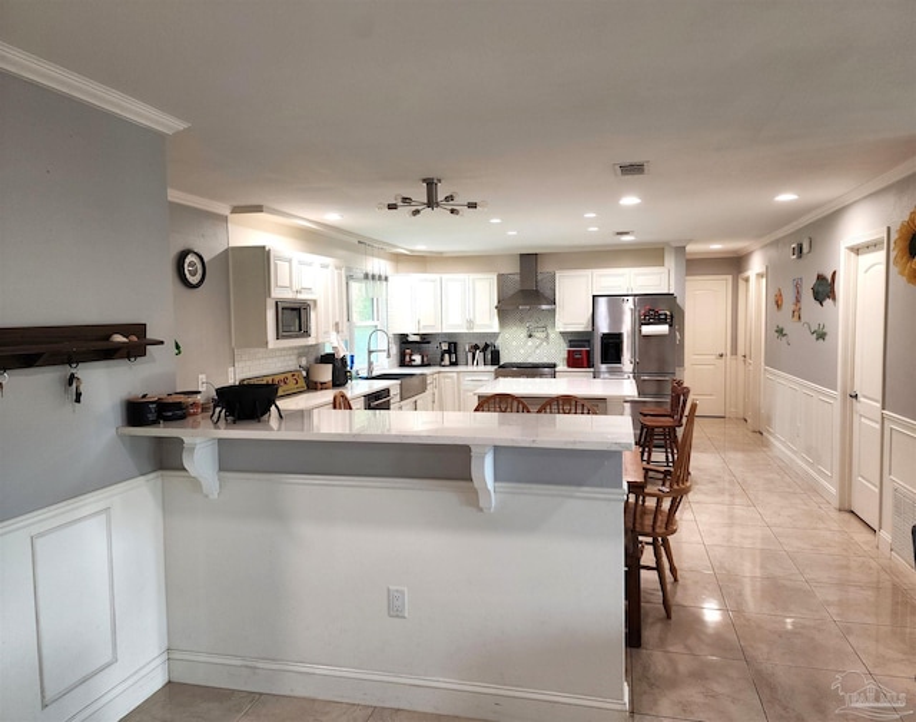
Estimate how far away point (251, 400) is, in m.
2.639
